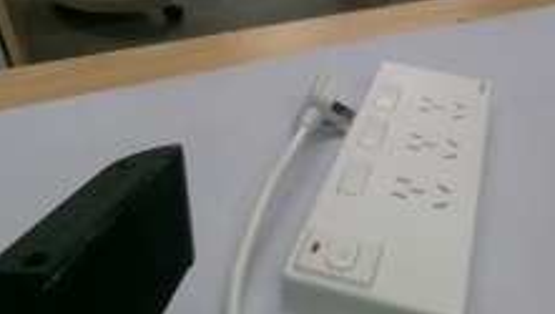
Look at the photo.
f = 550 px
In the real scene, the power strip at pixel (395, 194) and the spot at (302, 280) are separated by 7.5 cm, point to point.
In the real scene, the spot at (59, 114) and the spot at (357, 265) are separated by 24.7 cm, point to point.
In the real scene, the spot at (300, 6) and the spot at (136, 126) are separated by 163.7 cm, point to point.
In the real scene, the spot at (126, 287) and the spot at (480, 224) are separated by 26.8 cm, point to point.
The camera sees the power strip at pixel (395, 194) at a depth of 29.5 cm.
In this image, the depth of the spot at (357, 265) is roughly 25.8 cm.
The spot at (59, 114) lies at roughly 40.0 cm from the camera.
From the lens, the spot at (480, 224) is about 30.9 cm away.
